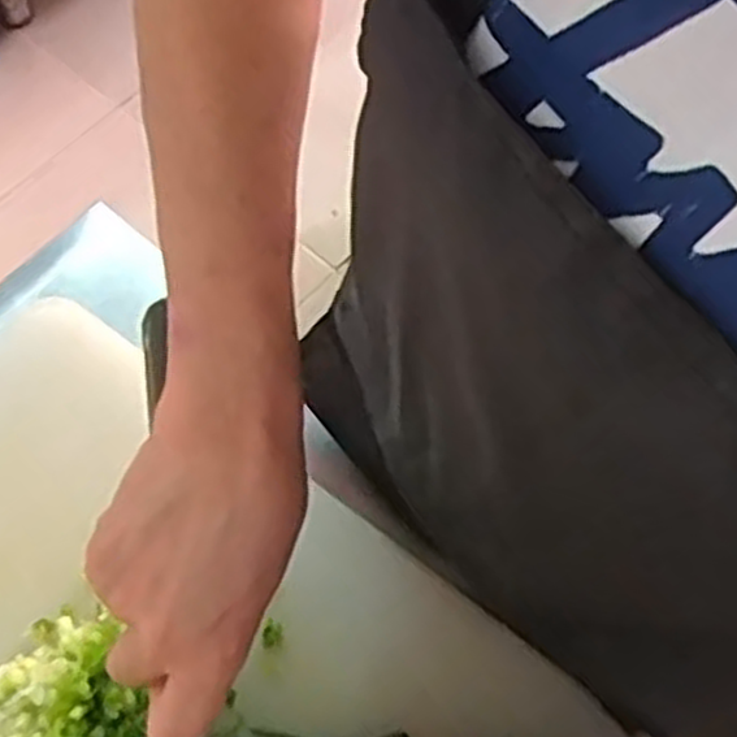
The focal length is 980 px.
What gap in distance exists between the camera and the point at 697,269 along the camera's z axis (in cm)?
16.7

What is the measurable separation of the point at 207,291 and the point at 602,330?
19.3 centimetres

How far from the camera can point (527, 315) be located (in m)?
0.205

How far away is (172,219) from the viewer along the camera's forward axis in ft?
1.153

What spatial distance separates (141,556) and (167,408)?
0.054 m

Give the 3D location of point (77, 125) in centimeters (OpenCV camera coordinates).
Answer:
(-47.4, -39.7, 158.5)

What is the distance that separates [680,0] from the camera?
0.156 m

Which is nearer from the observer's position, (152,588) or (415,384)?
(415,384)

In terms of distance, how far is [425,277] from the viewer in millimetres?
235

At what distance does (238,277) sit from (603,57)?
0.658ft

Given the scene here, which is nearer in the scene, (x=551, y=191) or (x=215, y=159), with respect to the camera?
(x=551, y=191)

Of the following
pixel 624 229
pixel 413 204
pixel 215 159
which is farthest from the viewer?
pixel 215 159

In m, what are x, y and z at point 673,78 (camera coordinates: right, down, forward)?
(0.051, -0.048, 0.161)

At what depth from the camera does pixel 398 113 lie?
0.641 ft

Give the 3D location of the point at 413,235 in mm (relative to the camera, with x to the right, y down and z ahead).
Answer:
(10, -31, 224)

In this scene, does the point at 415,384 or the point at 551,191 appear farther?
the point at 415,384

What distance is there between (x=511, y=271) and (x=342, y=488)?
0.330 meters

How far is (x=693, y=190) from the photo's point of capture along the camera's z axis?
0.537 ft

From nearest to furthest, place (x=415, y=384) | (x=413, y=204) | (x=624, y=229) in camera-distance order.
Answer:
(x=624, y=229), (x=413, y=204), (x=415, y=384)

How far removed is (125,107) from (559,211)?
1531mm

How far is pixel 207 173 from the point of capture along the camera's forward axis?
0.344m

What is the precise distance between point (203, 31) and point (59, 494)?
0.938 ft

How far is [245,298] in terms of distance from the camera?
348 mm
